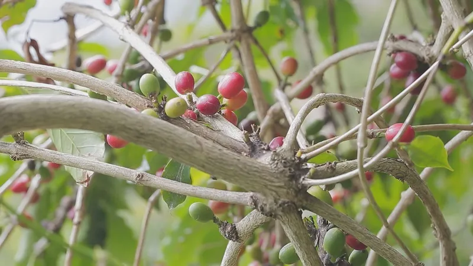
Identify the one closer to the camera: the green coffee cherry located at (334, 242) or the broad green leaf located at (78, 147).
The green coffee cherry is in front.
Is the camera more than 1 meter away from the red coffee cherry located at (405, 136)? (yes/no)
No.
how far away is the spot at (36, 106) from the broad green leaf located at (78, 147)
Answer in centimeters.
About 19.0 centimeters, straight-line.
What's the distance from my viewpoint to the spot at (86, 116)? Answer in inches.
That's 12.6 inches.
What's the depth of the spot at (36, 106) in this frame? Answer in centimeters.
Approximately 31.0 centimeters.
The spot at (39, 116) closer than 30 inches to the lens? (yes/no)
Yes.
